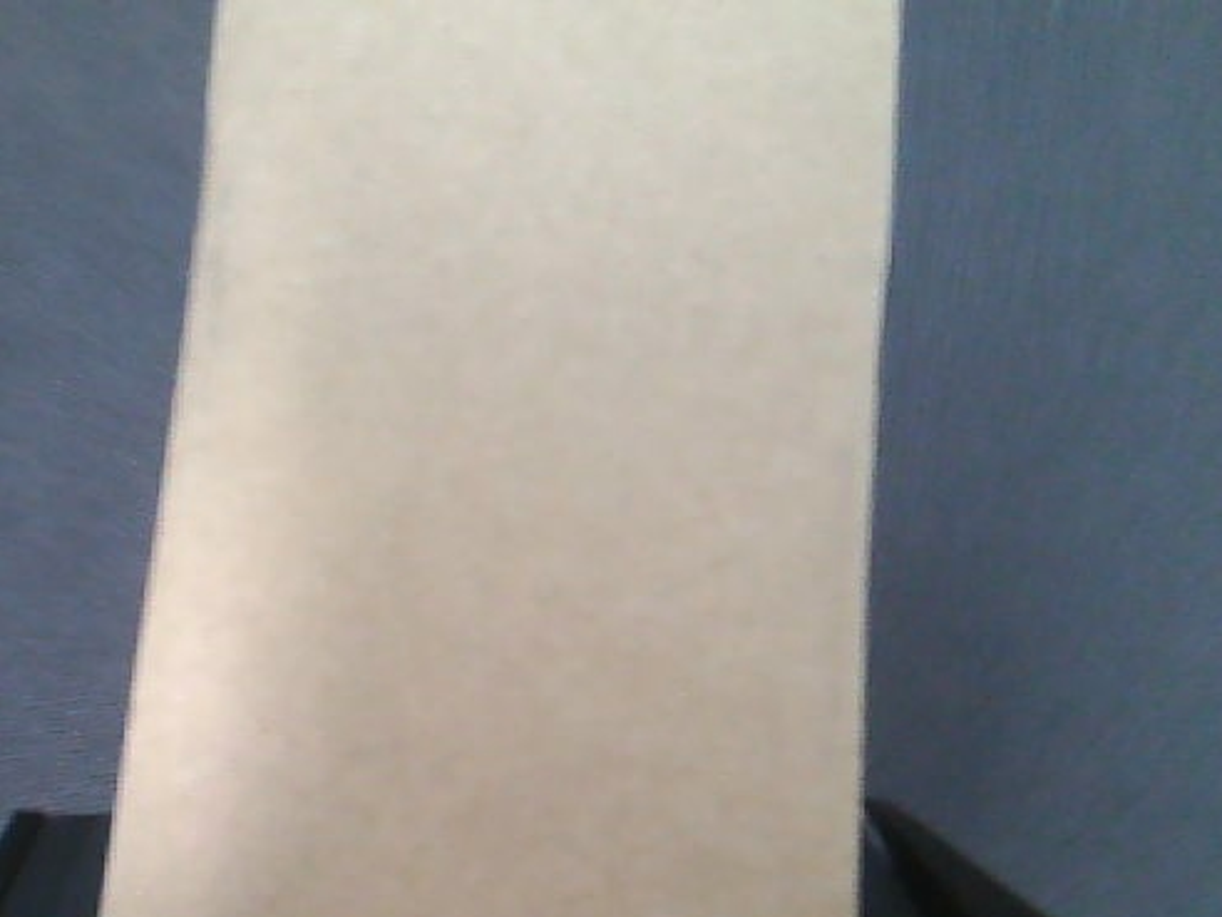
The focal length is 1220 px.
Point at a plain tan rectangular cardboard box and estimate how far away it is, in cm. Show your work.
Pixel: (480, 908)
Edge pixels: (151, 581), (861, 613)
Span in pixels = sqrt((861 - 151)**2 + (613 - 581)**2) = 711 px
Physical span ~ 4.6 cm
Distance = focal length * physical span / span in pixels = 1220 * 4.6 / 711 = 7.9 cm
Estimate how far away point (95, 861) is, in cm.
9.3
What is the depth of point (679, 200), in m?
0.08
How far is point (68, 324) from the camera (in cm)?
27.8
